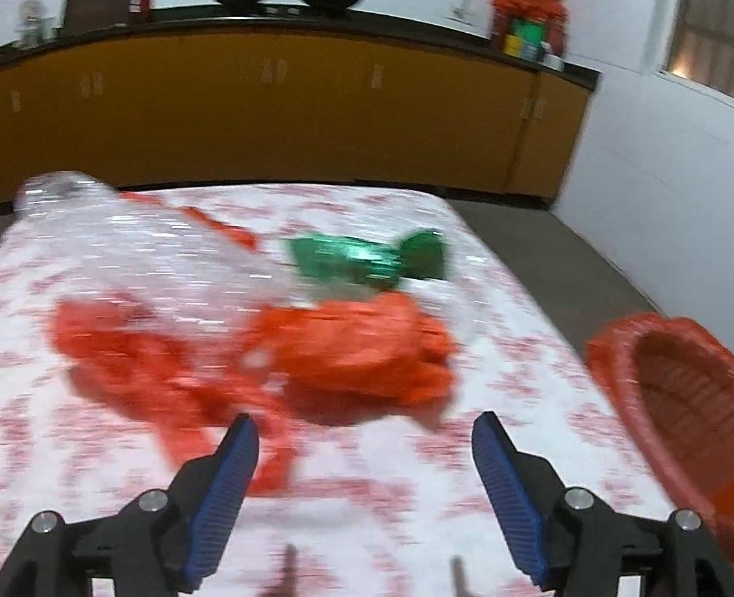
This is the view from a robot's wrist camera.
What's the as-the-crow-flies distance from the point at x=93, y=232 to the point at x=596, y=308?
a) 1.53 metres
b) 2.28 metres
a
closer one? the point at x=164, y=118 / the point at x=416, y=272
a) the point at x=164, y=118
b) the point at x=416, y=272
b
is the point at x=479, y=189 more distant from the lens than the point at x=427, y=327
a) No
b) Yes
b
